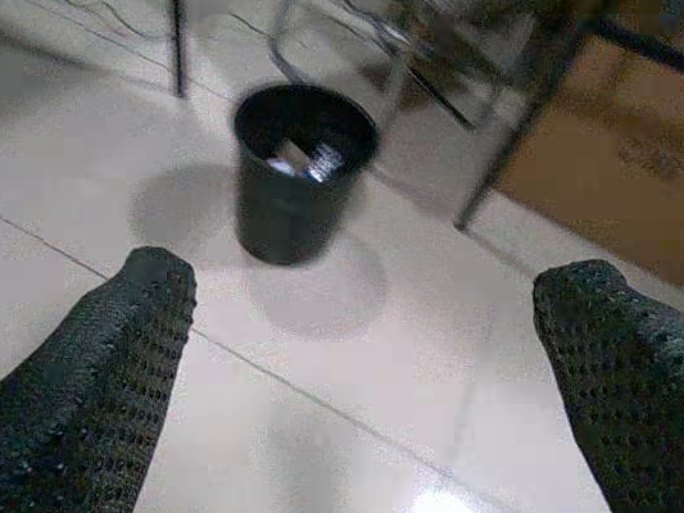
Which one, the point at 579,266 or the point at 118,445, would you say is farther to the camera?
the point at 579,266

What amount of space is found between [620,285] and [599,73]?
981 millimetres

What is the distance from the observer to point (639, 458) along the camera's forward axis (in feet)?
0.235

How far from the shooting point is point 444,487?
2.559 feet

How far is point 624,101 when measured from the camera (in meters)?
0.924

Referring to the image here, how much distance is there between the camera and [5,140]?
3.169 feet

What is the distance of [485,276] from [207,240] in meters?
0.541

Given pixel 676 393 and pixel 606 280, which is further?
pixel 606 280

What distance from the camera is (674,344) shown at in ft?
0.224

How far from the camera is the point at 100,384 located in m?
0.062

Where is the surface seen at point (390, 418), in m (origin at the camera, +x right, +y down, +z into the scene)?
(0.077, 0.255, 0.826)

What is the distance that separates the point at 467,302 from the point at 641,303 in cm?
93.1

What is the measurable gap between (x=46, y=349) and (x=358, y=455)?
775 millimetres

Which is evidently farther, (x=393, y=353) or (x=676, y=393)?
(x=393, y=353)

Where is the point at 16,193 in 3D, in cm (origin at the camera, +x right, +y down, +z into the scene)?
(-58.5, -11.4, 90.7)

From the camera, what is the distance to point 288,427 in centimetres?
78.2

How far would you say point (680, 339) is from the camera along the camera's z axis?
0.227ft

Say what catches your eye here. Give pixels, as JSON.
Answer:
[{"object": "bin", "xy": [304, 176]}]
